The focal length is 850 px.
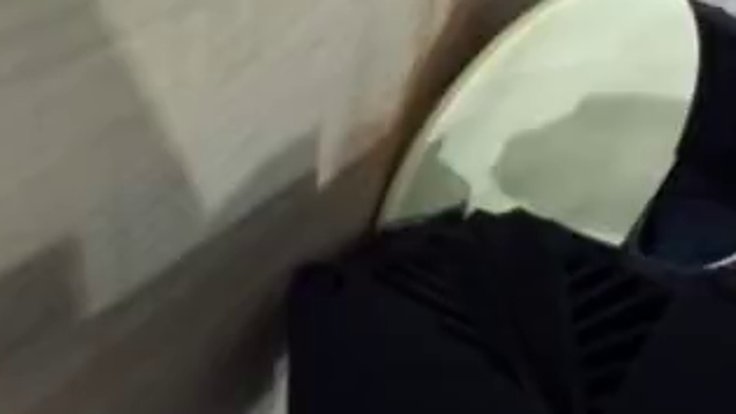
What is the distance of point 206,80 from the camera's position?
0.112m

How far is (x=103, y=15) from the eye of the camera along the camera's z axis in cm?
9.0

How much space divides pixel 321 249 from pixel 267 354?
2.4 centimetres

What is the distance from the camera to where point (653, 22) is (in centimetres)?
20.3

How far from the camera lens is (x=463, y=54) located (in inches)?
7.08

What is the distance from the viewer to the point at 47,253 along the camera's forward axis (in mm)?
97

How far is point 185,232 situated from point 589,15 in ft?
0.366

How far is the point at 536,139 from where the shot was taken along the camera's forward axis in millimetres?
205

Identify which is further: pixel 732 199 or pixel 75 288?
pixel 732 199

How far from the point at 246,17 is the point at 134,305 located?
4.3 centimetres

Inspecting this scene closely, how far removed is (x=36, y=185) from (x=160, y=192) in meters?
0.024

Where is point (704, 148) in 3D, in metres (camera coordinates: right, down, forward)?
(0.116, -0.021, 0.311)

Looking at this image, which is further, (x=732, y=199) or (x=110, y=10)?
(x=732, y=199)

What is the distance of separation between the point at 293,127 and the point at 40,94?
0.058 m

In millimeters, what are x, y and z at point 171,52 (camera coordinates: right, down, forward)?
(-24, -19, 103)

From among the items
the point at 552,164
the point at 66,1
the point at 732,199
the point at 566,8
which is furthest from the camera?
the point at 732,199

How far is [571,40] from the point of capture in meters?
0.194

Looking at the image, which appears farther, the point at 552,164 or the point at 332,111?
the point at 552,164

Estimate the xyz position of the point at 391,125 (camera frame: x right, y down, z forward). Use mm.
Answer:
(4, -16, 170)

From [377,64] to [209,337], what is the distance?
2.35 inches

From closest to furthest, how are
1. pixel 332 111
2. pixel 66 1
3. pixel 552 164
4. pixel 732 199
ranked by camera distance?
1. pixel 66 1
2. pixel 332 111
3. pixel 552 164
4. pixel 732 199

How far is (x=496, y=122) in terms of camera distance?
7.63 inches

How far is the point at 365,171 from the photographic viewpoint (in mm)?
167
